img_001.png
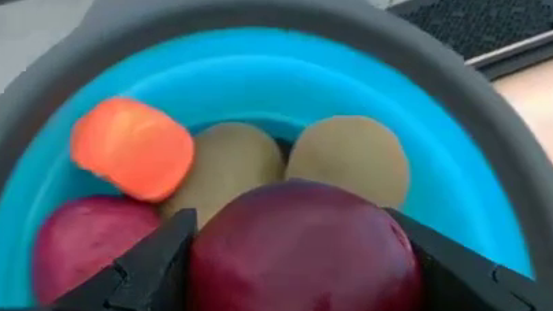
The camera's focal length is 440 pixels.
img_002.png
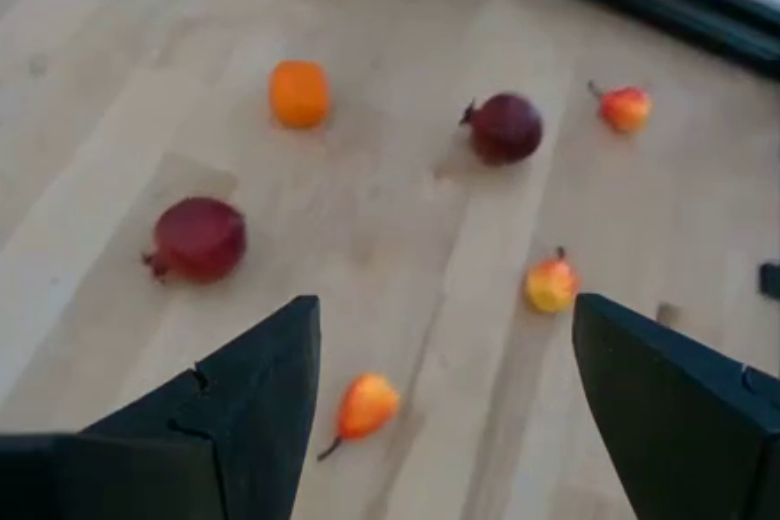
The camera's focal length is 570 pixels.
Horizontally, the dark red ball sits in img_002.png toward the left.
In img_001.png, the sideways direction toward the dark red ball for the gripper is left.
